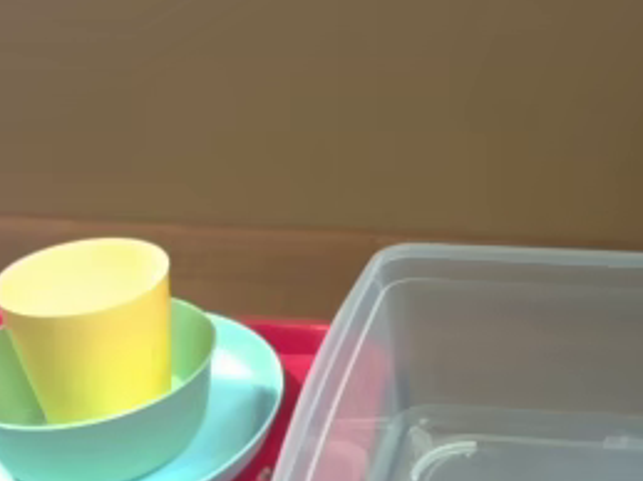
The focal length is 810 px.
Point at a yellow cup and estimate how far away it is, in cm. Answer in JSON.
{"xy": [83, 293], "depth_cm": 36.6}
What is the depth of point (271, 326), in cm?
47.1
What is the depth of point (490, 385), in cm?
39.0
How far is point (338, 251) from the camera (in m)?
0.605
